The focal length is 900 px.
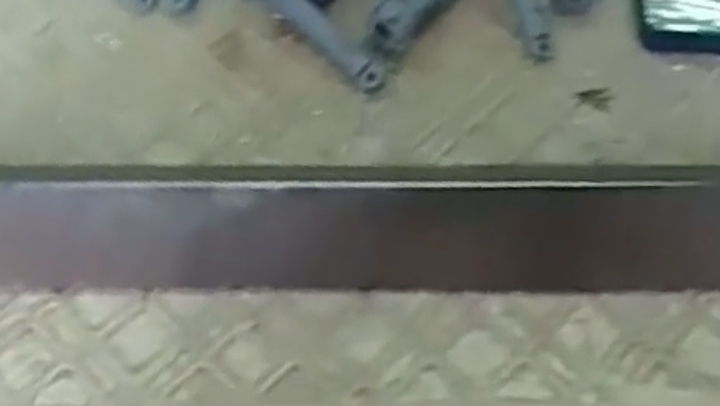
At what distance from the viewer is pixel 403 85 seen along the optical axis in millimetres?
341

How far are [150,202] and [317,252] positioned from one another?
0.184ft

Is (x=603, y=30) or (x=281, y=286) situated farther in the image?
(x=603, y=30)

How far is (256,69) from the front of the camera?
1.137 ft

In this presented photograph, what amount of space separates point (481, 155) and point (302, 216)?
0.07m

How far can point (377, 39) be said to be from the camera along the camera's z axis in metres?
0.35

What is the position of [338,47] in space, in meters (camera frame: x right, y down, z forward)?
(-0.008, -0.060, 0.345)

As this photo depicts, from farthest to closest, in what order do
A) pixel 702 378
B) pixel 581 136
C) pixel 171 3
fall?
pixel 171 3 > pixel 581 136 > pixel 702 378

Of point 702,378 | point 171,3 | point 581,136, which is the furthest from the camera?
point 171,3

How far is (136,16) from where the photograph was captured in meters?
0.36

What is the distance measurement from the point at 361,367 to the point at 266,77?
122mm

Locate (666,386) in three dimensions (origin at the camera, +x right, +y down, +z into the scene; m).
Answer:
(0.094, 0.056, 0.279)

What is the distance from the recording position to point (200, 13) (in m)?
0.36

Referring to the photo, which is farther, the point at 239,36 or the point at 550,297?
the point at 239,36

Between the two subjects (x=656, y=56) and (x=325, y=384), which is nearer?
(x=325, y=384)

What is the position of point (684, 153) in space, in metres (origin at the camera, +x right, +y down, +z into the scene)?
(0.117, -0.018, 0.323)

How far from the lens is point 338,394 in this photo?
0.28 meters

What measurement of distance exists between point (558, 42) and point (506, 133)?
0.05 m

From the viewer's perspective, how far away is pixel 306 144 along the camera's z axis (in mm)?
328

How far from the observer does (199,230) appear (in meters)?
0.29

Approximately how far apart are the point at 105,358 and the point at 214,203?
5.9 cm

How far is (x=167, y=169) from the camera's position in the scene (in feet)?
1.07

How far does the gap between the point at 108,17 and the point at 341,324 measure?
16.6 cm
